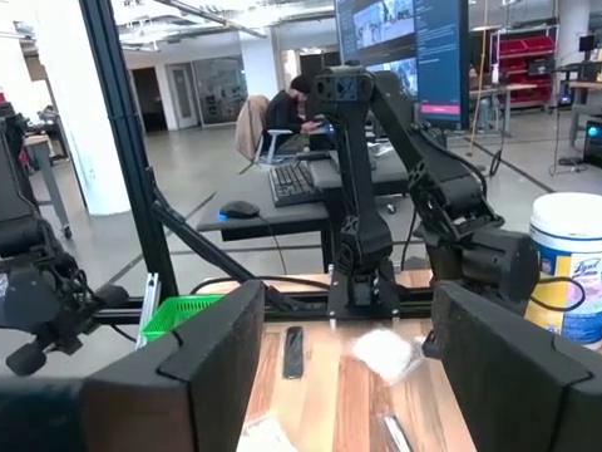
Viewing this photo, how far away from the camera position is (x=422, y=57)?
955mm

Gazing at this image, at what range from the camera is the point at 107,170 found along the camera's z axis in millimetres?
4388

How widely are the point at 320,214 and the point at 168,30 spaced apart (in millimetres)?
4968

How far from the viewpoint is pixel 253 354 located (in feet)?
0.32

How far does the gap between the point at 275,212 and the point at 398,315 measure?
1.754 ft

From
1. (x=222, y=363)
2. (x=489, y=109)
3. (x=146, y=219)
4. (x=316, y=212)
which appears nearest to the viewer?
(x=222, y=363)

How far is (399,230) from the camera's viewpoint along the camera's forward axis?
128.02 inches

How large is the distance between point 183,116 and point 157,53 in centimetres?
82.3

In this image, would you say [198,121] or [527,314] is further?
[198,121]

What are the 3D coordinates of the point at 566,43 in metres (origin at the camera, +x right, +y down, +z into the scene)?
(3.355, -2.307, 5.039)

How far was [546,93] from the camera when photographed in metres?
5.41

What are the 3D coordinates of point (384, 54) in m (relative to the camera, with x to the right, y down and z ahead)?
(0.231, -0.474, 1.121)

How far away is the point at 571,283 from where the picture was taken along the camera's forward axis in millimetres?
533

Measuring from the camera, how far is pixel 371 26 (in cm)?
115.4

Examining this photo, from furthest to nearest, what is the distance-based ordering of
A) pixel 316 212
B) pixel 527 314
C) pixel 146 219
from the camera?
pixel 316 212 > pixel 146 219 > pixel 527 314

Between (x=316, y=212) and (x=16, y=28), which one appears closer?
(x=316, y=212)

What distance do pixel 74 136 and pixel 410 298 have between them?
4.37 meters

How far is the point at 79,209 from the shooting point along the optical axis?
16.120 feet

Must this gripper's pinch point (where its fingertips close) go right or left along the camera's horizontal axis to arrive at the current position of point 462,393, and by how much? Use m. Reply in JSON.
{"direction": "right", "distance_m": 0.022}

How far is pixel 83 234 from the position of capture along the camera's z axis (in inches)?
161.12

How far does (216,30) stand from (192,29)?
0.29 metres

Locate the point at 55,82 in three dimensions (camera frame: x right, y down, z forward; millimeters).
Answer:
(-2385, -1398, 3995)

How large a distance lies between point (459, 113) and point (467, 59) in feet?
0.36

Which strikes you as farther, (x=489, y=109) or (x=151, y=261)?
(x=489, y=109)

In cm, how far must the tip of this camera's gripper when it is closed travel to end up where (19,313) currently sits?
49.4

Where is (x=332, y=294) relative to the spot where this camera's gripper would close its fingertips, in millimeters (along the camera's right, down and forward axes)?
(48, 111, 665)

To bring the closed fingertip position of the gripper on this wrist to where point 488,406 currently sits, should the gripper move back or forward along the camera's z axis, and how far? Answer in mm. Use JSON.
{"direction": "back", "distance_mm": 31}
